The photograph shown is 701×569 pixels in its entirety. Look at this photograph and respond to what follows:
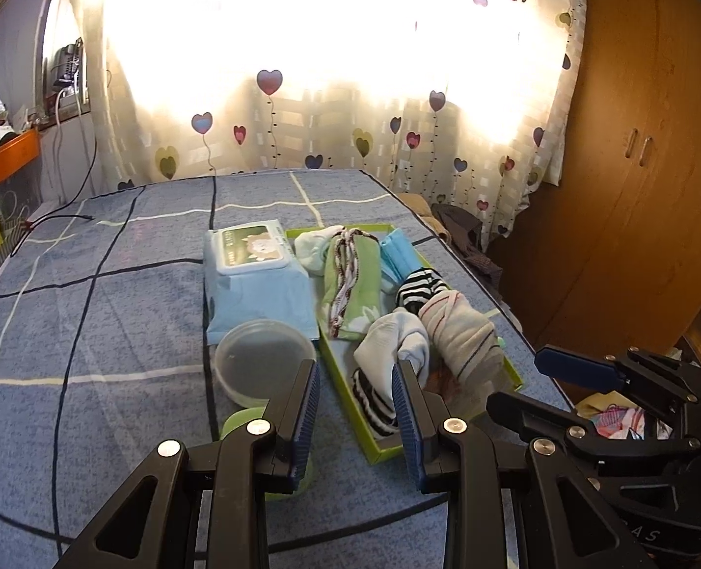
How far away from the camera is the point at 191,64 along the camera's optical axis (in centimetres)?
44.1

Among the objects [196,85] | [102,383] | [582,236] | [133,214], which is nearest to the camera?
[102,383]

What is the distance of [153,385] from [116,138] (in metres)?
0.544

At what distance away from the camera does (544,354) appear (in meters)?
0.149

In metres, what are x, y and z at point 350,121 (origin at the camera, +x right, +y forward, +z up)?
(-0.001, 0.675, 0.407)

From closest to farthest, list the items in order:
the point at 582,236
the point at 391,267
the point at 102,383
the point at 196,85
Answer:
the point at 102,383 → the point at 391,267 → the point at 196,85 → the point at 582,236

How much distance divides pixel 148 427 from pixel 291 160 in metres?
0.654

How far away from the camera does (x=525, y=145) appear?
2.470 ft

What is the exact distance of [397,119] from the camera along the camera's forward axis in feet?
2.171

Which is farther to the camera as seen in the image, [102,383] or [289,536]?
[102,383]

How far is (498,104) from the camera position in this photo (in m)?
0.713

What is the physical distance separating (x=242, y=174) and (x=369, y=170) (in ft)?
1.118

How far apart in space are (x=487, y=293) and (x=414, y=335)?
0.673 feet

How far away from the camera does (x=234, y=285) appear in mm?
229

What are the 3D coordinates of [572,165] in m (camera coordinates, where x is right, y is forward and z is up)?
(0.718, 0.726, 0.394)

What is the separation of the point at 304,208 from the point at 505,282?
35.56 inches

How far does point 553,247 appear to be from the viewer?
2.797 ft

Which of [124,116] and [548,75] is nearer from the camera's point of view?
[124,116]

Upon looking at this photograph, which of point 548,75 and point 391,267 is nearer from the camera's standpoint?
point 391,267

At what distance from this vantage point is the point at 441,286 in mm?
291

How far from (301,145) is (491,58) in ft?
2.040

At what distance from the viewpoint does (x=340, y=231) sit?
31.1 centimetres

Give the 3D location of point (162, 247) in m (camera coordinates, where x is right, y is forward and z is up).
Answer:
(-0.259, 0.356, 0.052)
